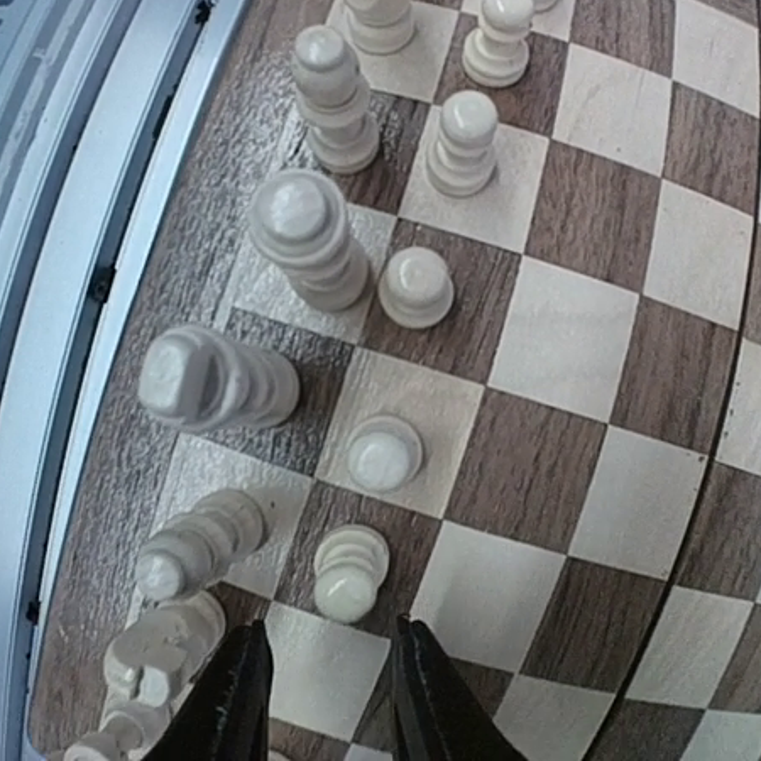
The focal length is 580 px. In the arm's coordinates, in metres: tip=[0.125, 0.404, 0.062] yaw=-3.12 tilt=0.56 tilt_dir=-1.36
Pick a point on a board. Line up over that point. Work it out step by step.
Board: at (629, 393)
Spot straight below the gripper: (334, 620)
Offset right in the picture ≈ 0.067 m
Offset up in the picture ≈ 0.044 m
Picture right, in the arm's axes = (cos(yaw), sin(yaw)) = (cos(-3.12), sin(-3.12)) = (-1.000, -0.022)
Picture up, in the arm's axes = (-sin(yaw), cos(yaw)) = (0.022, -1.000)
Move = offset right · picture right + offset up · picture up = 0.067 · (-1.000, -0.022) + 0.044 · (0.022, -1.000) = (-0.066, -0.045) m
Goal = tip + move = (0.125, 0.404) + (-0.066, -0.045) = (0.059, 0.359) m
Length of the move = √((-0.066)² + (-0.045)²) = 0.080 m
Lined up to begin with (within 0.02 m)? 0.080 ≥ 0.02, so no
